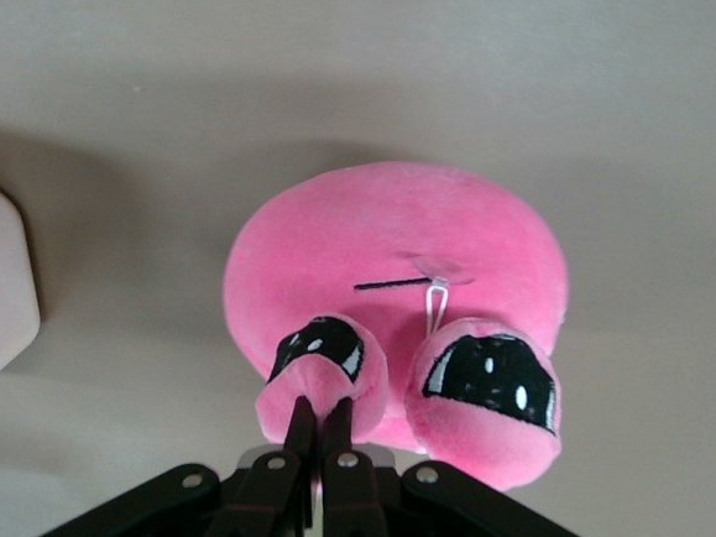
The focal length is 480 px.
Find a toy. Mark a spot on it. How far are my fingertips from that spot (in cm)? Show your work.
Where the fingertips would meet: at (324, 422), depth ≈ 16.4 cm
Toy: at (397, 286), depth ≈ 21.2 cm
Forward = object depth - fingertip depth = 21.2 - 16.4 = 4.8 cm
Right of the fingertips ≈ 2.9 cm
Down from the fingertips ≈ -4.3 cm
Distance = sqrt(forward^2 + right^2 + down^2) = sqrt(4.8^2 + 2.9^2 + (-4.3)^2) = 7.1 cm
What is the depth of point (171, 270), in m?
0.503
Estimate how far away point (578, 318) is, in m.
0.468
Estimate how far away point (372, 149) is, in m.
0.431
